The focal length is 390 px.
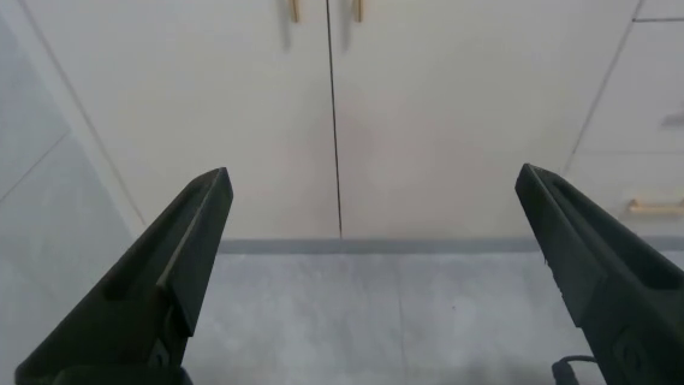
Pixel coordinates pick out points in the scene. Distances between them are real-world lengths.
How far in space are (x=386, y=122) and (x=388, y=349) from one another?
464mm

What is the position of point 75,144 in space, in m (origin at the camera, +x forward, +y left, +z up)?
(0.687, 0.462, 0.082)

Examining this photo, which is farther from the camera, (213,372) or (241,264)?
(241,264)

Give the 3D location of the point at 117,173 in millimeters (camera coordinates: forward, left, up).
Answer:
(743, 420, 35)

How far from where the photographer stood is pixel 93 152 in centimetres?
70.8

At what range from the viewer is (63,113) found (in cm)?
65.4

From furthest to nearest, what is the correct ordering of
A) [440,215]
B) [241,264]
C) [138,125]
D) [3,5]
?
[241,264] → [440,215] → [138,125] → [3,5]

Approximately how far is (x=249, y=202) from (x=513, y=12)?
0.56 m

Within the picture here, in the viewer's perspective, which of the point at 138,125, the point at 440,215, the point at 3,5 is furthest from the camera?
the point at 440,215

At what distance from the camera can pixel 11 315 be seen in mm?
562

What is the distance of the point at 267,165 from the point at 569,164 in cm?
55.1

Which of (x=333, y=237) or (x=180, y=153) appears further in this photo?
(x=333, y=237)

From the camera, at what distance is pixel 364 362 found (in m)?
0.79

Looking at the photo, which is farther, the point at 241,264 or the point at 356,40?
the point at 241,264

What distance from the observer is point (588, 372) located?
2.476 ft

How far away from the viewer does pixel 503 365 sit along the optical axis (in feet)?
2.54

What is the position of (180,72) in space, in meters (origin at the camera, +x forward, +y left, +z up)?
(0.605, 0.245, 0.181)

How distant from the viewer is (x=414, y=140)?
2.247ft

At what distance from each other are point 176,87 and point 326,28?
254mm

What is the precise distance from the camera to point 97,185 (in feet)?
2.45

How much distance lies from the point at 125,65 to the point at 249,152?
22.8 cm

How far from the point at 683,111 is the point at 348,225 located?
62.2cm

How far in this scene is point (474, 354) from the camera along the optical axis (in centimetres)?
79.3
